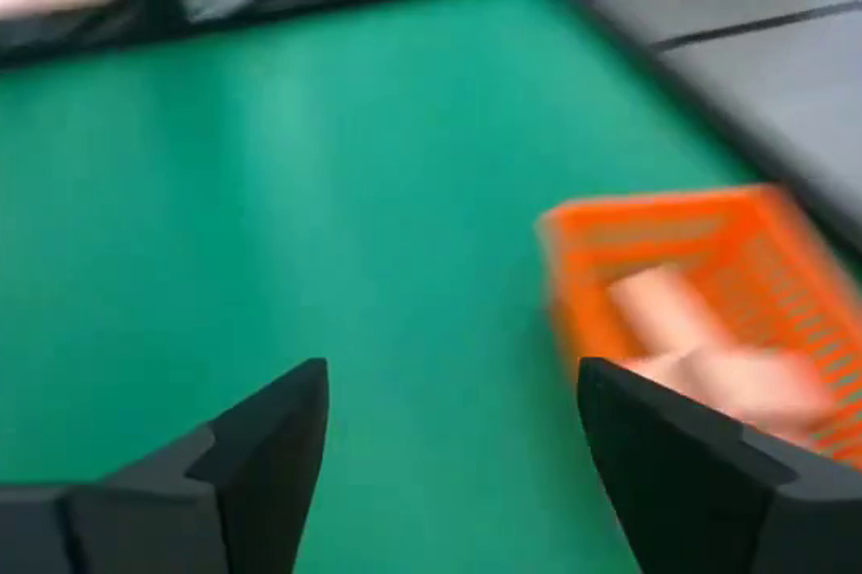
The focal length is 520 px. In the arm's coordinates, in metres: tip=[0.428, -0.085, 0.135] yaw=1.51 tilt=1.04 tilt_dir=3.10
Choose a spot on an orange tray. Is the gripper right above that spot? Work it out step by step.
Orange tray: pixel (719, 303)
Where the gripper would land: (437, 536)
Gap right in the picture ≈ 0.146 m
Gap up in the picture ≈ 0.104 m
Picture right, in the arm's axes = (cos(yaw), sin(yaw)) = (cos(1.51), sin(1.51)) = (0.061, 0.998)
Picture up, in the arm's axes = (-sin(yaw), cos(yaw)) = (-0.998, 0.061)
Move = gap right * picture right + gap up * picture up = 0.146 * (0.061, 0.998) + 0.104 * (-0.998, 0.061) = (-0.095, 0.152) m
Goal = tip + move = (0.428, -0.085) + (-0.095, 0.152) = (0.333, 0.067) m
Distance to move = sqrt((-0.095)^2 + 0.152^2) = 0.179 m
Lined up (within 0.02 m)? 0.179 >= 0.02, so no
